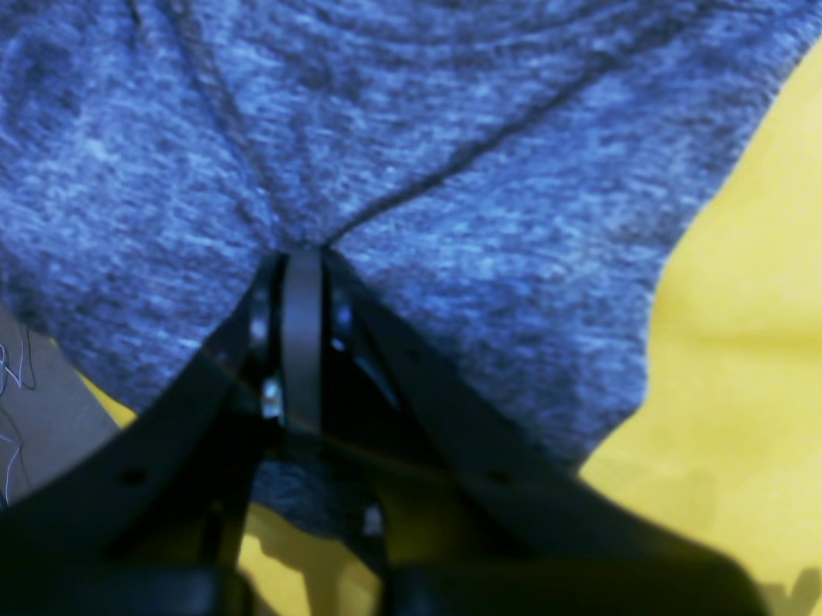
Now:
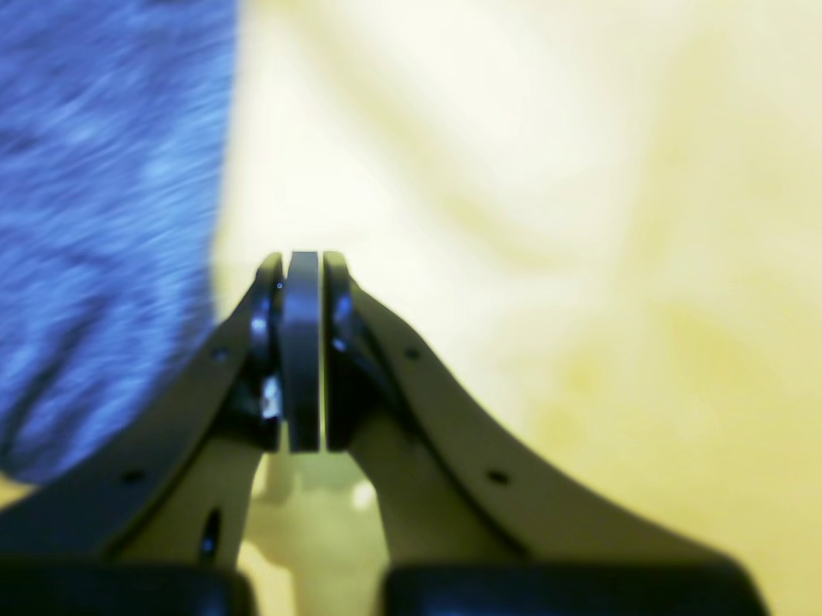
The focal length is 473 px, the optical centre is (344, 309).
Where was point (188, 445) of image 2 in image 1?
on the gripper
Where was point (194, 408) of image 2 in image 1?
on the gripper
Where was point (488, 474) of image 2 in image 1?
on the gripper
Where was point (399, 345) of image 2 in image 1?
on the gripper
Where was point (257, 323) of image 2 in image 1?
on the gripper
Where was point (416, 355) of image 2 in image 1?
on the gripper
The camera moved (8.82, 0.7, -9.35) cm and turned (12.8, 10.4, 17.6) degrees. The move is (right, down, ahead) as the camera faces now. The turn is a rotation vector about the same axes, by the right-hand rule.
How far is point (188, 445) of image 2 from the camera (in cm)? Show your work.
Same point in image 1: it moves with the camera, so can't triangulate
Depth ≈ 6.5 cm
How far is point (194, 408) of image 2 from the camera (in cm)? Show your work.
Same point in image 1: it moves with the camera, so can't triangulate
Depth ≈ 7.3 cm
